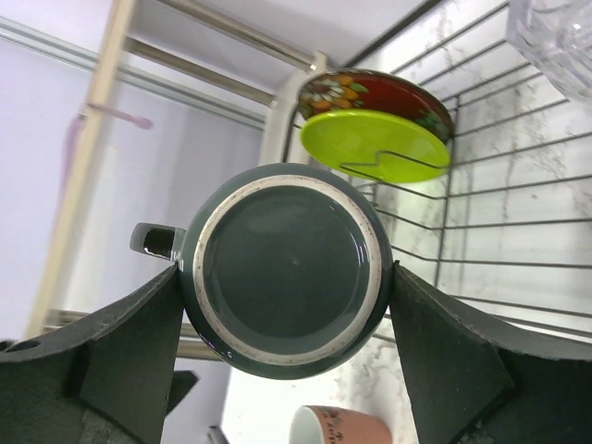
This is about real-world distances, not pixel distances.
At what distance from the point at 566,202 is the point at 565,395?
267 millimetres

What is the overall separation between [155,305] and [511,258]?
0.284 metres

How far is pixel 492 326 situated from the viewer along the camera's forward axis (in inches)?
3.31

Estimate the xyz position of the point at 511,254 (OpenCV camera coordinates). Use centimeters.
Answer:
(17.6, 2.6, 29.2)

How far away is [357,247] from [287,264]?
0.087 feet

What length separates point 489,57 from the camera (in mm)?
353

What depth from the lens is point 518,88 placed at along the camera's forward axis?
0.318 m

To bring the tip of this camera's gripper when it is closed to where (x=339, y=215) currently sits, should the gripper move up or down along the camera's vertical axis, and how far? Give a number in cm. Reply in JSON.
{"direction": "up", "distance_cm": 2.4}

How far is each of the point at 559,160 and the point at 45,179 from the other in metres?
0.807

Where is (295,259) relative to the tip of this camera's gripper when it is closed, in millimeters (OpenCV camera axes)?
(2, -7, -15)

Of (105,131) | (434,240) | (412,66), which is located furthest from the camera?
(105,131)

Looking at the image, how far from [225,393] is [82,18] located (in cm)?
80.9

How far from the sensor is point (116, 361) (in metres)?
0.085

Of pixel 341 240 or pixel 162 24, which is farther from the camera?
pixel 162 24

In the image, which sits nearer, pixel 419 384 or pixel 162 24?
pixel 419 384

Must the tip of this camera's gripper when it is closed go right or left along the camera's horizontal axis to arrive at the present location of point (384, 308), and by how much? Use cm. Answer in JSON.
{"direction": "right", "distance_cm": 3.6}

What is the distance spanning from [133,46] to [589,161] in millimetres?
651

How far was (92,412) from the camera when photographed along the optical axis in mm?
75

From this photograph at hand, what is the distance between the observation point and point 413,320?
11.7 cm

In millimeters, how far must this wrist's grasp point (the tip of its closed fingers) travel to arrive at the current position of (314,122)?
220

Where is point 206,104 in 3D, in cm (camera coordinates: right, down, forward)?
(-19.9, -27.0, 81.7)

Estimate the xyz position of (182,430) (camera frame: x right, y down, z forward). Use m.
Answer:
(-0.249, 0.464, 0.799)

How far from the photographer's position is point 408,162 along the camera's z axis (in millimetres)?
352

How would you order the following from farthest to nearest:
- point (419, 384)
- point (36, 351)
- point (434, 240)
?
1. point (434, 240)
2. point (419, 384)
3. point (36, 351)

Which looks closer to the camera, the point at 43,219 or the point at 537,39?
the point at 537,39

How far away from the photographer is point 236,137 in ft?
2.844

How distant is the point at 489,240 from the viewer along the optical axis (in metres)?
0.311
